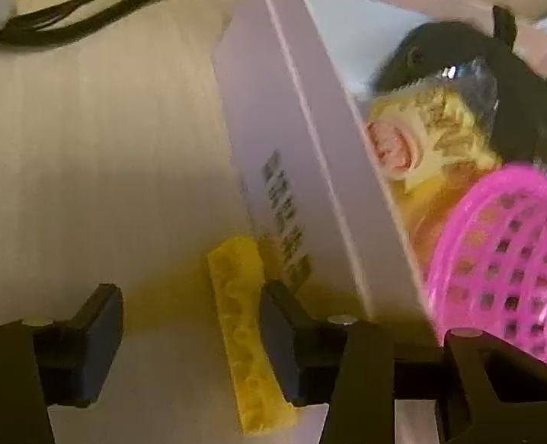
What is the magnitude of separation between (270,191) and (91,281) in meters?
0.067

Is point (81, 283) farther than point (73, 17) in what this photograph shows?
No

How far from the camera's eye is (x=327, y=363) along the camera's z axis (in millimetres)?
108

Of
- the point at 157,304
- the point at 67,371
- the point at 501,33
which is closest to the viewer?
the point at 67,371

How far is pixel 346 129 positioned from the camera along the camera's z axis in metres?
0.161

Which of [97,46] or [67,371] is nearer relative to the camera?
[67,371]

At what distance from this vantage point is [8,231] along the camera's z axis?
0.536 ft

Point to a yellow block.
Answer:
(249, 334)

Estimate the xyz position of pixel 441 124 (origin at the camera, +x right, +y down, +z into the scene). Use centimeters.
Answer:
(5.5, -3.0, 17.8)

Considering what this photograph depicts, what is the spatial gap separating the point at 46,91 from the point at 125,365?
10.5 centimetres

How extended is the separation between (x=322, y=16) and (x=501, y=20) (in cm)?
8.2

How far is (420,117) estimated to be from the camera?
18.2 cm

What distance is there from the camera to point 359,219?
0.154 metres

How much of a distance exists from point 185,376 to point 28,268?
0.057 metres

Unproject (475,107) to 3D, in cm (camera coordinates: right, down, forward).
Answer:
(7.5, -3.9, 19.7)

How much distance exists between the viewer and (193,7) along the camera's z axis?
257 mm

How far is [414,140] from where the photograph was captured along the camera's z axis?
0.581 ft

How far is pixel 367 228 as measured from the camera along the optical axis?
151 mm
